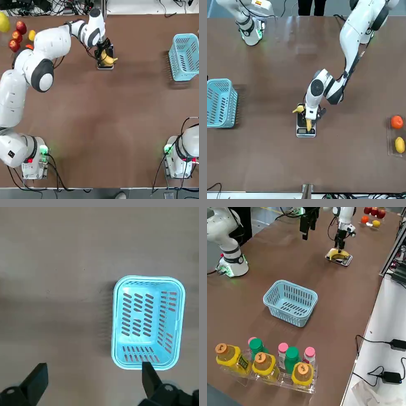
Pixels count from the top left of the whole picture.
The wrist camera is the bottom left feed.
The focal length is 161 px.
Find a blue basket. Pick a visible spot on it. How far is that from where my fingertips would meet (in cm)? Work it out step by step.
Where the fingertips would meet: at (96, 363), depth ≈ 15.6 cm
Blue basket: at (148, 321), depth ≈ 61.0 cm
Forward = object depth - fingertip depth = 61.0 - 15.6 = 45.4 cm
Right of the fingertips ≈ 17.3 cm
Down from the fingertips ≈ -0.1 cm
Total distance = √(forward² + right² + down²) = √(45.4² + 17.3² + (-0.1)²) = 48.6 cm
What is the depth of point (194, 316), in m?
0.61
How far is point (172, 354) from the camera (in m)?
0.49
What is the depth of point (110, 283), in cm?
59.0
